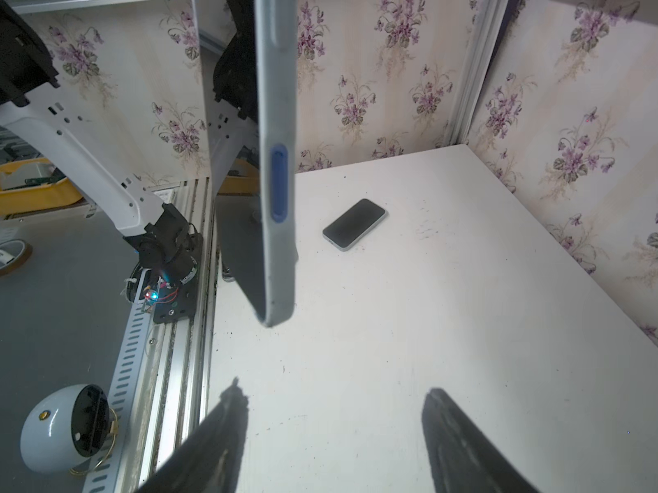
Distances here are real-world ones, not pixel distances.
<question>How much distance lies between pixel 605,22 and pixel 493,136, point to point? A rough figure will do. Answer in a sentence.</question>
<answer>In the real scene, pixel 605,22 and pixel 493,136 are separated by 28 centimeters, point to point.</answer>
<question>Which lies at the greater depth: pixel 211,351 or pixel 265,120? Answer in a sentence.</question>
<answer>Of pixel 211,351 and pixel 265,120, the more distant from the viewpoint is pixel 211,351.</answer>
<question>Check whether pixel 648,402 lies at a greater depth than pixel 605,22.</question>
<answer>Nope</answer>
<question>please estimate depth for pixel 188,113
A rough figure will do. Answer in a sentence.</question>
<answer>The camera's distance to pixel 188,113 comes out to 66 centimeters.</answer>
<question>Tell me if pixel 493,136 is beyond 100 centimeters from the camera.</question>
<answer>Nope</answer>
